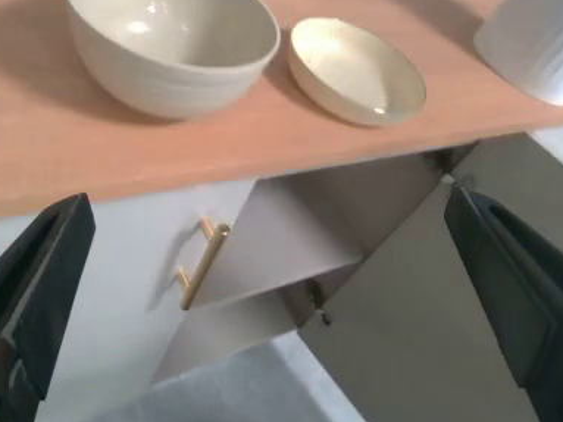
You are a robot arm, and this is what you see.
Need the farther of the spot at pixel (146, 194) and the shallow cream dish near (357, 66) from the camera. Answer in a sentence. Given the spot at pixel (146, 194) and the shallow cream dish near (357, 66), the farther one from the lens is the shallow cream dish near (357, 66).
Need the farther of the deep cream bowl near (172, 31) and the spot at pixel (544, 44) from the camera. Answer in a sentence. Given the deep cream bowl near (172, 31) and the spot at pixel (544, 44), the farther one from the lens is the spot at pixel (544, 44).
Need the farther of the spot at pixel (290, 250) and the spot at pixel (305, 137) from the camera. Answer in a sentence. Given the spot at pixel (290, 250) and the spot at pixel (305, 137), the farther one from the lens is the spot at pixel (290, 250).
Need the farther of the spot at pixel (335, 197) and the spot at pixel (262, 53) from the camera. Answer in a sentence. Given the spot at pixel (335, 197) and the spot at pixel (262, 53), the farther one from the lens is the spot at pixel (335, 197).
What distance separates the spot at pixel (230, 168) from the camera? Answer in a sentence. Along the camera's viewing axis, the spot at pixel (230, 168) is 34.2 cm out.
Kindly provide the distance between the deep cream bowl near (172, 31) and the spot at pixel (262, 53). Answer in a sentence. The direct distance between the deep cream bowl near (172, 31) and the spot at pixel (262, 53) works out to 8.6 cm.
